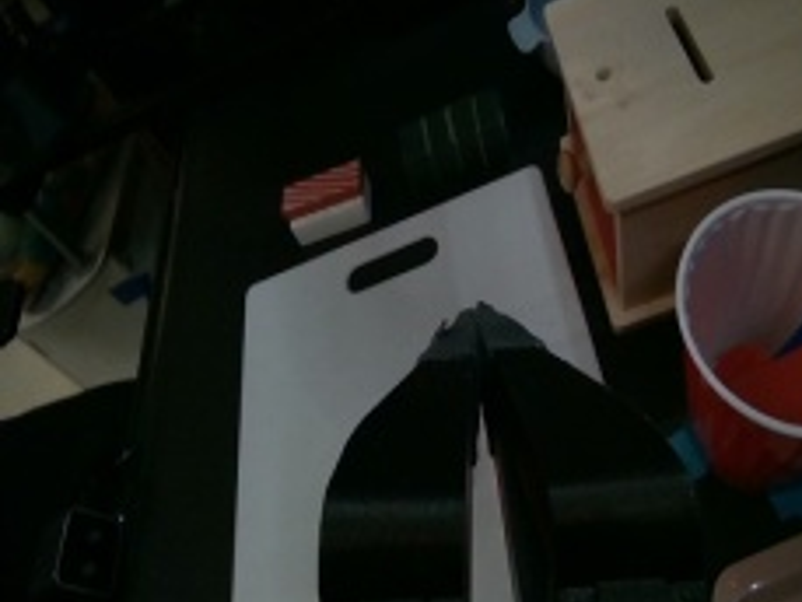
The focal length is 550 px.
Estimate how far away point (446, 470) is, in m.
0.077
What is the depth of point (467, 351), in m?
0.114
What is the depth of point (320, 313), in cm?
45.3
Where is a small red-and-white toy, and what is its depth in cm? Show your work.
Location: (323, 197)
Edges: (287, 219), (365, 190)
Size in the image = √((365 - 287)² + (219 - 190)²) = 83 px
Physical size ≈ 7.3 cm
Depth = focal length × physical size / size in the image = 550 × 7.3 / 83 = 48.4 cm
